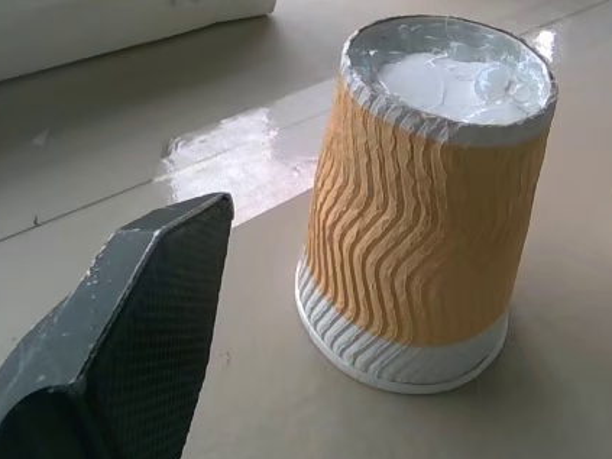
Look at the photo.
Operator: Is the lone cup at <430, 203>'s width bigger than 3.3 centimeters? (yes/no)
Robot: yes
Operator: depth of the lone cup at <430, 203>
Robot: I'd say 12.6 centimeters.
